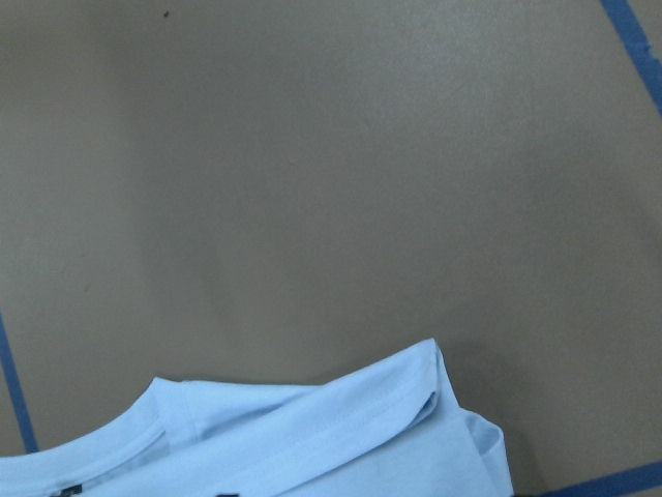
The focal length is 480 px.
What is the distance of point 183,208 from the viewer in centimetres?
27.9

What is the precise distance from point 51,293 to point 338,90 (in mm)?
216

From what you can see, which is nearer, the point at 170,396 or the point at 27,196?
the point at 170,396

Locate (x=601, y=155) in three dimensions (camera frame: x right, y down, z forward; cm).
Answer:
(12.5, -4.2, 22.2)

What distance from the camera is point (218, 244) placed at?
27.1 centimetres

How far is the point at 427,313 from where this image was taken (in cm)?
23.8

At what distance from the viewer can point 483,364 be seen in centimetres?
22.9

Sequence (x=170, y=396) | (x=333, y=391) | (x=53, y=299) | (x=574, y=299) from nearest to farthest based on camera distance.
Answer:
(x=574, y=299), (x=333, y=391), (x=170, y=396), (x=53, y=299)

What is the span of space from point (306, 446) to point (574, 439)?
0.418ft

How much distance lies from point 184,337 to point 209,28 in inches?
7.13

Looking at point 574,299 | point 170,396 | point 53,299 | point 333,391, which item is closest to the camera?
point 574,299

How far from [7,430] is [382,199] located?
276 mm

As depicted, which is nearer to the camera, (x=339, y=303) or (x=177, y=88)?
(x=339, y=303)

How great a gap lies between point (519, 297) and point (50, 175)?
28.9 centimetres

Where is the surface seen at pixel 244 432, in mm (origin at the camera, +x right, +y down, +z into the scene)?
(-46, 98, 253)

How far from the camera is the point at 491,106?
0.237m

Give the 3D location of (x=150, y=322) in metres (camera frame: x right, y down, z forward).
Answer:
(-0.106, 0.044, 0.279)

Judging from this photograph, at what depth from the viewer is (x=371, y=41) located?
256 millimetres

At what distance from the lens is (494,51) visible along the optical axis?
238 millimetres

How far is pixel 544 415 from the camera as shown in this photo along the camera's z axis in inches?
8.68

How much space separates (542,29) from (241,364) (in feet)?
0.757

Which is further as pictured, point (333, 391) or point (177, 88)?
point (177, 88)

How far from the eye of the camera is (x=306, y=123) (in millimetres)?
262
